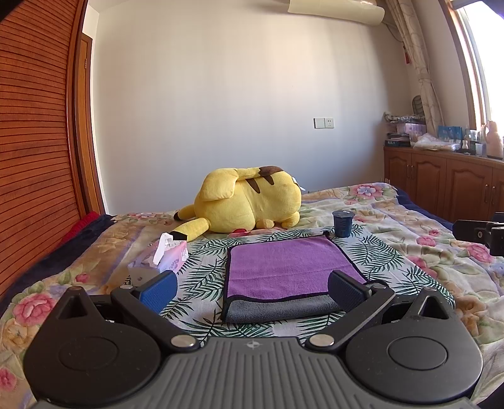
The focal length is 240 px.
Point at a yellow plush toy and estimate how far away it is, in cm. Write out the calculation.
Position in the image: (251, 198)
Opposite edges: (232, 168), (240, 228)
Span in pixels = √((240 − 232)² + (228 − 168)²) = 61 px
Actual span ≈ 21.8 cm
Distance = focal length × actual span ÷ span in pixels = 240 × 21.8 ÷ 61 = 85.8 cm
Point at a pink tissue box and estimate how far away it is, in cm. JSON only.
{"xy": [142, 269], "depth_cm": 45.7}
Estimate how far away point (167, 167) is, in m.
1.776
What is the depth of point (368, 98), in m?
1.691
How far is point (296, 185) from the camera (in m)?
0.844
